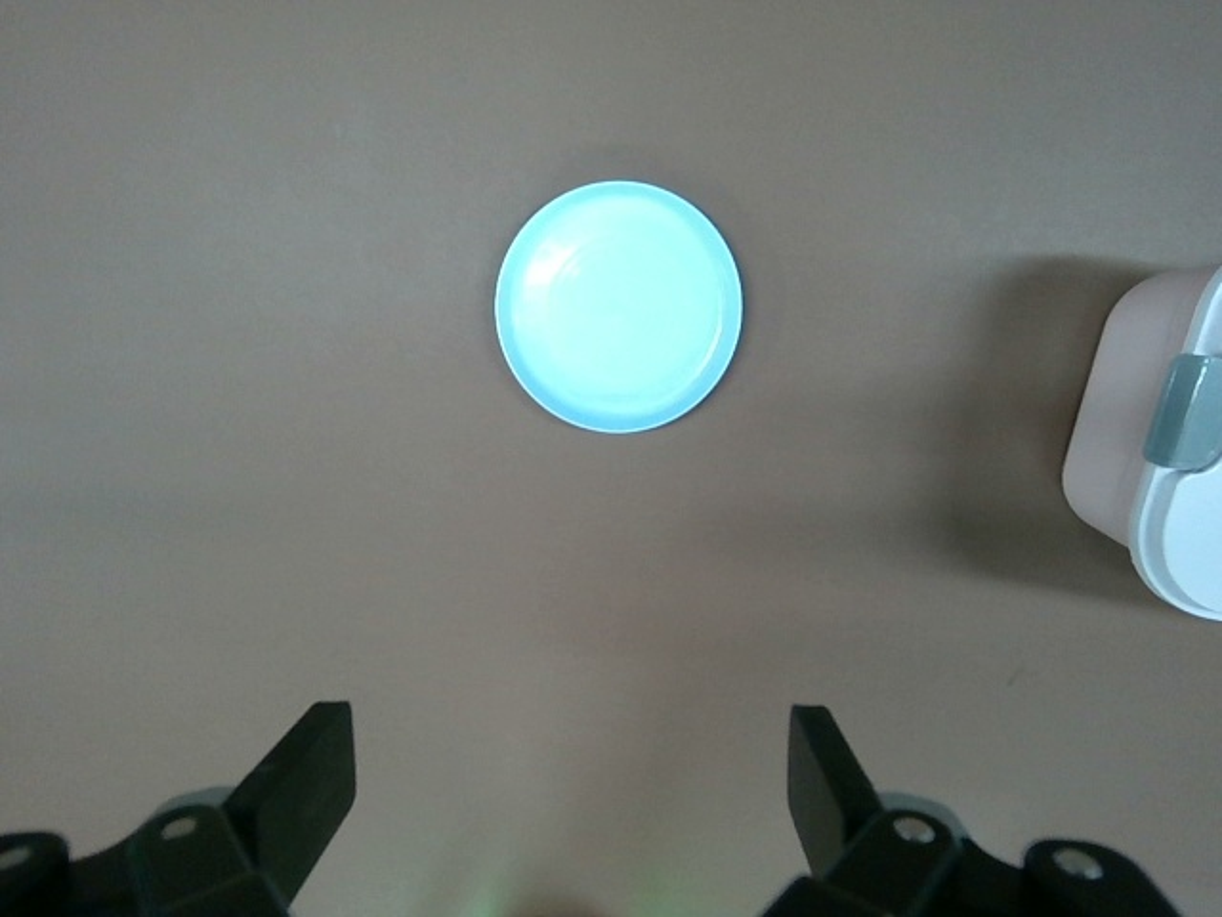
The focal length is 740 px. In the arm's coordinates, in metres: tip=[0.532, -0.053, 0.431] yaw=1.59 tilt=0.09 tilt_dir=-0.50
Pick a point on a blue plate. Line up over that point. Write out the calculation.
Blue plate: pixel (617, 287)
Spot straight below the gripper: (629, 453)
Error right in the image ≈ -0.007 m
Error up in the image ≈ 0.129 m
Image right, in the arm's axes = (cos(yaw), sin(yaw)) = (cos(1.59), sin(1.59)) = (-0.019, 1.000)
Image up, in the arm's axes = (-sin(yaw), cos(yaw)) = (-1.000, -0.019)
Move = error right * image right + error up * image up = -0.007 * (-0.019, 1.000) + 0.129 * (-1.000, -0.019) = (-0.129, -0.009) m
Target = tip + move = (0.532, -0.053) + (-0.129, -0.009) = (0.403, -0.062) m
Distance to move = sqrt((-0.129)^2 + (-0.009)^2) = 0.129 m
Lined up already (within 0.02 m)? 0.129 >= 0.02, so no
